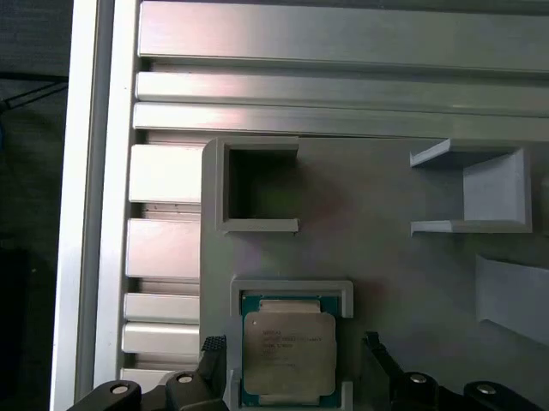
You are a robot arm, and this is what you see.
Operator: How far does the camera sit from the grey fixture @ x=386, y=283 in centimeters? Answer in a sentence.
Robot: From where the picture was taken, the grey fixture @ x=386, y=283 is about 17.2cm away.
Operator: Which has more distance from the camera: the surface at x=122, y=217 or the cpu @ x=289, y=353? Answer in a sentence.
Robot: In terms of distance to the camera, between the cpu @ x=289, y=353 and the surface at x=122, y=217 the larger belongs to the surface at x=122, y=217.
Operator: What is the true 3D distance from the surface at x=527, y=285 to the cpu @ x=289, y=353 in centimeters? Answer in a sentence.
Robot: A string stretched from the surface at x=527, y=285 to the cpu @ x=289, y=353 would measure 10.6cm.
